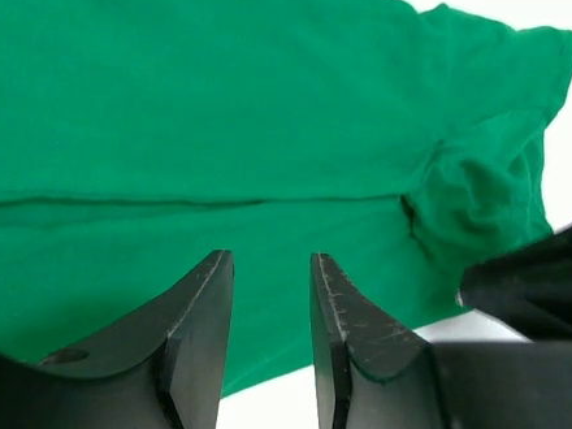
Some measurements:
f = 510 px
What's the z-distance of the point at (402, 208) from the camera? It's 12.6 in away.
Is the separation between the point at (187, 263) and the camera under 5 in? no
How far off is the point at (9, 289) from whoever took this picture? About 7.0 in from the camera.
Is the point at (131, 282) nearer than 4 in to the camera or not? no
